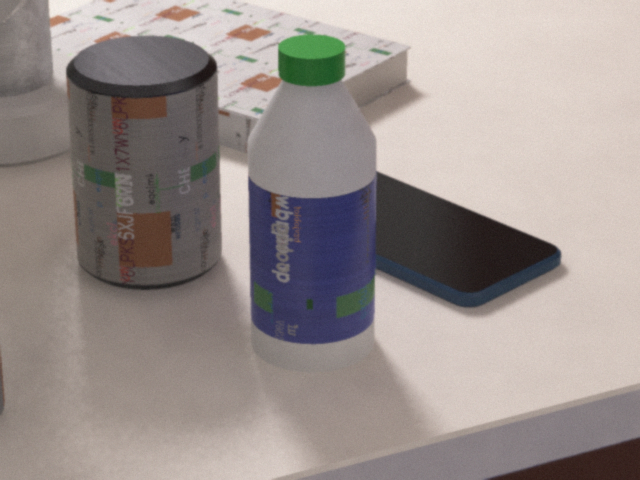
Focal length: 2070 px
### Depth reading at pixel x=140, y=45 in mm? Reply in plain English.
The depth is 1030 mm.

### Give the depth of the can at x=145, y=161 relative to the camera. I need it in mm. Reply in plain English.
It's 997 mm away.

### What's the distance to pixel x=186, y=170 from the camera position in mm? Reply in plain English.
About 1008 mm from the camera.

